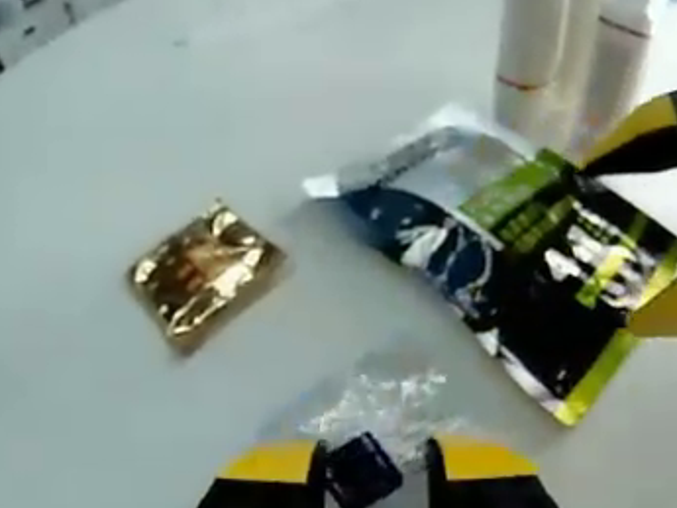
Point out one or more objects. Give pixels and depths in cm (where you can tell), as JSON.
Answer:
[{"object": "dark sachet", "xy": [517, 252], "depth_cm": 16.1}, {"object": "small clear packet", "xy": [369, 428]}]

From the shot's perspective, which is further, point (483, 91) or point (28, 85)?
point (28, 85)

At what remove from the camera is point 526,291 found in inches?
5.91

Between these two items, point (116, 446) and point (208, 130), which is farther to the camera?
point (208, 130)

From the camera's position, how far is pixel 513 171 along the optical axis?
19.3 cm

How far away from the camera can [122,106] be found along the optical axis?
31.8cm

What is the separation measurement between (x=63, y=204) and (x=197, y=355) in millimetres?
172

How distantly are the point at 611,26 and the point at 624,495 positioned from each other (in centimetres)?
19.7

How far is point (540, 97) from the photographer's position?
19.7 centimetres

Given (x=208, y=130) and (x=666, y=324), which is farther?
(x=208, y=130)

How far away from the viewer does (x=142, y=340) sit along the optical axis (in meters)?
0.165

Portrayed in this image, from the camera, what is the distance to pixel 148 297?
0.177 meters

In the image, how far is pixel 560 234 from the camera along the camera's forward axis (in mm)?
164

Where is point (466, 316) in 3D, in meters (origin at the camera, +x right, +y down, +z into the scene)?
(0.047, 0.023, 0.149)

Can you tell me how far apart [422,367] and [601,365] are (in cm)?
6.8

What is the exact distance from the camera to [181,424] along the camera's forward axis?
0.455 feet

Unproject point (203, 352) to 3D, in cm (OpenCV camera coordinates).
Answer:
(-5.5, 3.9, 15.8)

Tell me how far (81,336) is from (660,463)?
0.818ft
